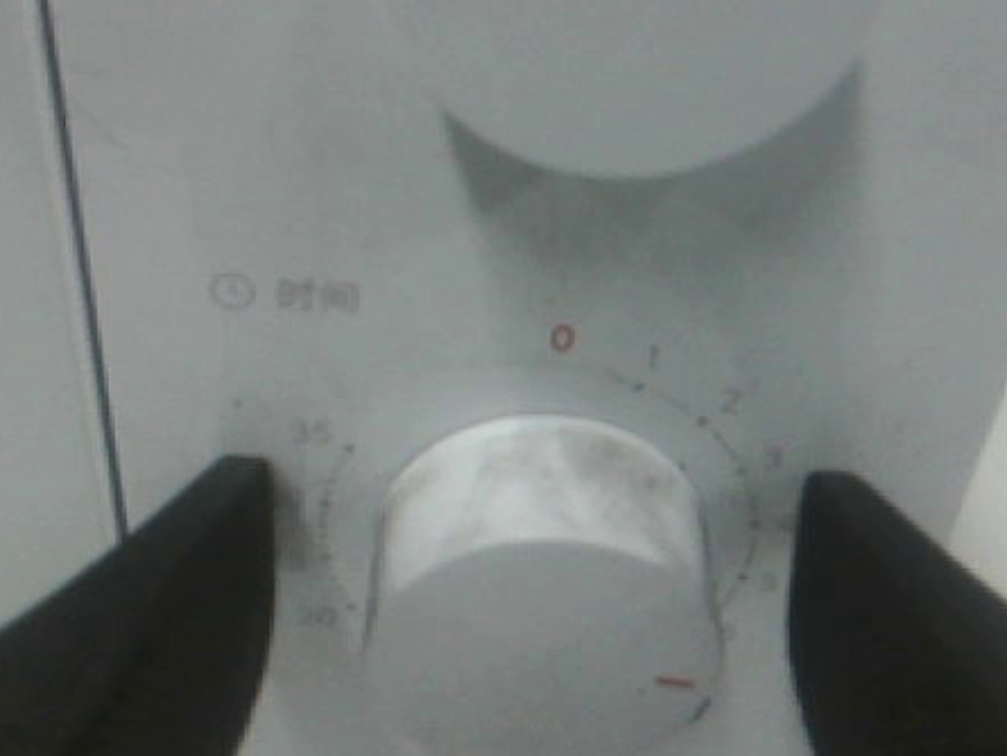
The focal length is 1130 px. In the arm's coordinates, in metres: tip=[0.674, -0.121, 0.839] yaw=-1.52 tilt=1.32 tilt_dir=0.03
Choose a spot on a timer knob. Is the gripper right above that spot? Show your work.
Timer knob: pixel (546, 596)
Going straight down, the gripper lands at: (547, 541)
Error right in the image ≈ -0.001 m
Error up in the image ≈ -0.012 m
Image right, in the arm's axes = (cos(yaw), sin(yaw)) = (cos(-1.52), sin(-1.52)) = (0.051, -0.999)
Image up, in the arm's axes = (-sin(yaw), cos(yaw)) = (0.999, 0.051)
Move = error right * image right + error up * image up = -0.001 * (0.051, -0.999) + (-0.012) * (0.999, 0.051) = (-0.012, 0.000) m
Target = tip + move = (0.674, -0.121) + (-0.012, 0.000) = (0.662, -0.121) m
Distance to move = sqrt((-0.012)^2 + 0.000^2) = 0.012 m
Lined up (within 0.02 m)? 0.012 < 0.02, so yes
